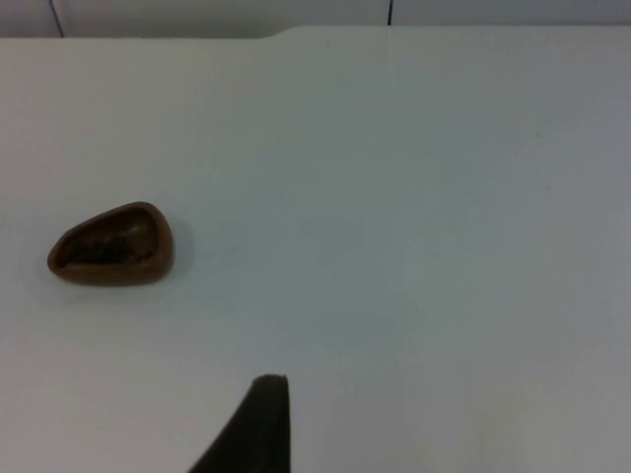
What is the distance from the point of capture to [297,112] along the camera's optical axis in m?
0.622

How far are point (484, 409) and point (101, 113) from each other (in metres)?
0.468

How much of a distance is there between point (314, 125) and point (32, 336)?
324 mm

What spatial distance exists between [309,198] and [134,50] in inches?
12.37

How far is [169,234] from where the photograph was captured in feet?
1.608

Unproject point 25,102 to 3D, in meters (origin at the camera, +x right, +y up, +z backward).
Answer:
(-0.302, 0.158, -0.634)

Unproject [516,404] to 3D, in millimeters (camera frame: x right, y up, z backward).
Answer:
(137, -103, -412)

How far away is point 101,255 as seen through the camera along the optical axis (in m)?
0.491

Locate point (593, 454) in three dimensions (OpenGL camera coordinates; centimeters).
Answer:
(17.9, -12.9, -39.0)

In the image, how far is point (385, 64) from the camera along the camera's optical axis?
0.676 metres

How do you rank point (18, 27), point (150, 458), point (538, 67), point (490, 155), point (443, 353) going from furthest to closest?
1. point (18, 27)
2. point (538, 67)
3. point (490, 155)
4. point (443, 353)
5. point (150, 458)

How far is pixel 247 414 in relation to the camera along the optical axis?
99 millimetres

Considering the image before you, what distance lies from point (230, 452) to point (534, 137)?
574 millimetres

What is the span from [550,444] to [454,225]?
7.78 inches

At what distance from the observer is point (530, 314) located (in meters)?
0.459

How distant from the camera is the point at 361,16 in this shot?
0.717m

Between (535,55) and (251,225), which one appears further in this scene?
(535,55)

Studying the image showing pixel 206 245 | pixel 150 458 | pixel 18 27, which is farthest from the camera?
pixel 18 27

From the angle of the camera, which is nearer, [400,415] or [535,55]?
[400,415]

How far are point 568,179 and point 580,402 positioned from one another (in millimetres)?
227

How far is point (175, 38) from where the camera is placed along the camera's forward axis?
0.743 metres

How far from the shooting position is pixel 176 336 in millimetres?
449

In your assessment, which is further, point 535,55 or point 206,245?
point 535,55
